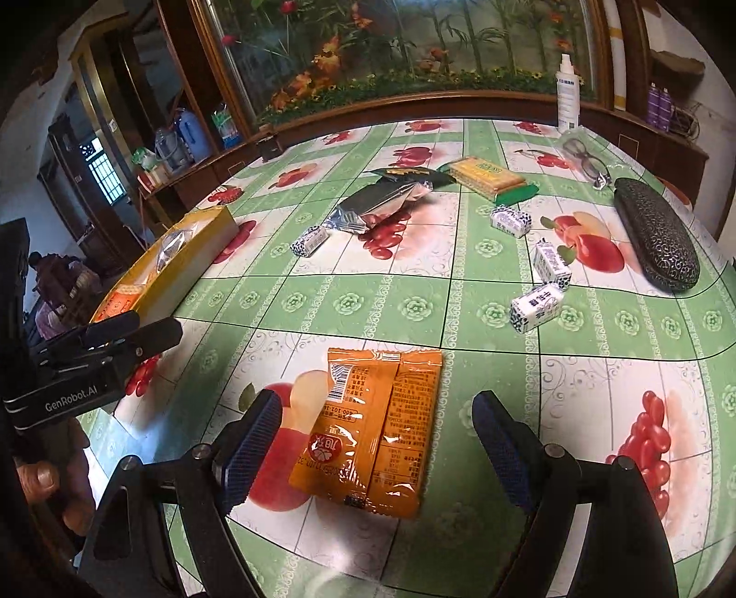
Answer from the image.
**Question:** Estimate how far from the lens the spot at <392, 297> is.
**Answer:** 19.7 centimetres

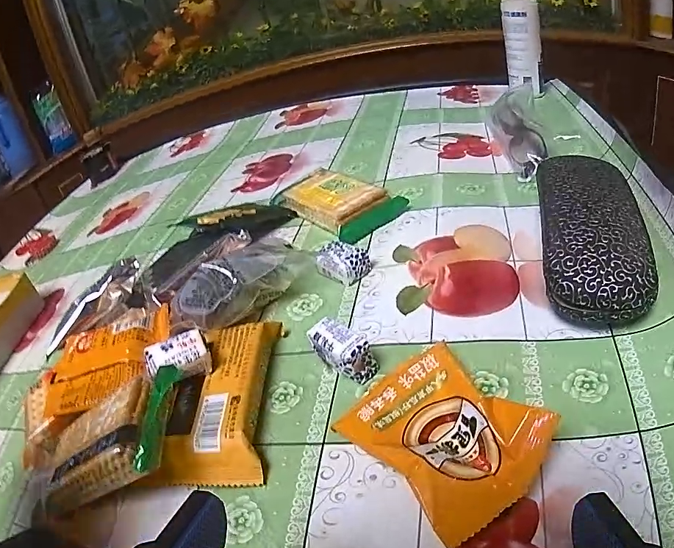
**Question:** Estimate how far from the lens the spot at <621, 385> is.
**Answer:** 17.2 centimetres

